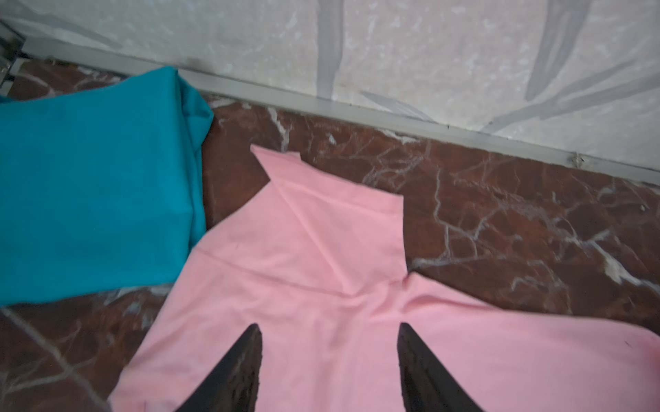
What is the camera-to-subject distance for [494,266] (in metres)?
0.238

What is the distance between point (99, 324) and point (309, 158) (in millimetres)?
245

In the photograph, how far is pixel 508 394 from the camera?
216 mm

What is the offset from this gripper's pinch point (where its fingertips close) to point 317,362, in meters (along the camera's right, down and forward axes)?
(-0.009, 0.085, 0.119)

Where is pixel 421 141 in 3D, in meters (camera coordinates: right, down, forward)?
(0.105, -0.066, 0.261)

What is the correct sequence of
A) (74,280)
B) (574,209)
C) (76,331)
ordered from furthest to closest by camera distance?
(574,209), (76,331), (74,280)

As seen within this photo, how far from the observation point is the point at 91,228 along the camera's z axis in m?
0.196

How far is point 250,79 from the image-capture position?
28.1cm

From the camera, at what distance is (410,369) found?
0.077 m

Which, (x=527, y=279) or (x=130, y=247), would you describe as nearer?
(x=130, y=247)

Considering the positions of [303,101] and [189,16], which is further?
[303,101]

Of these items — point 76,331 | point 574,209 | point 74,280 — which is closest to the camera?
point 74,280

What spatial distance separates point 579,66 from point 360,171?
19.9 cm

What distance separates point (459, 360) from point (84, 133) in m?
0.402

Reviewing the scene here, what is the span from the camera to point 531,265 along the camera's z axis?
0.240 m

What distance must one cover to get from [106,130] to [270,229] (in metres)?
0.172

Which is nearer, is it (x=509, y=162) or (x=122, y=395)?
(x=122, y=395)

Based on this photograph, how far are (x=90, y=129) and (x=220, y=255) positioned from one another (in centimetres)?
15.9

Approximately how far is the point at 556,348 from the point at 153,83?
456 mm

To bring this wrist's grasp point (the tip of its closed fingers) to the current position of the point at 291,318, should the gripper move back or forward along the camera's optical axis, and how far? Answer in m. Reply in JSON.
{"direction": "forward", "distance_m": 0.126}

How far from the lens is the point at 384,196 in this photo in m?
0.244

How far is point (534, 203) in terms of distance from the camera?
254 mm

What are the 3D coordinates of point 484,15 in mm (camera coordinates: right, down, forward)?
(116, -132, 172)

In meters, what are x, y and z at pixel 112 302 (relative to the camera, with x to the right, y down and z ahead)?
(-0.202, 0.085, 0.215)

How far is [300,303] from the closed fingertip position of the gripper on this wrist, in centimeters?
13.7

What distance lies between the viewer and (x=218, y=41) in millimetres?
240

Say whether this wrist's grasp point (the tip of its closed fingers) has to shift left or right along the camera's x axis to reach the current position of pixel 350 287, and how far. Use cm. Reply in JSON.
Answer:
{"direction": "right", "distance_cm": 2.2}
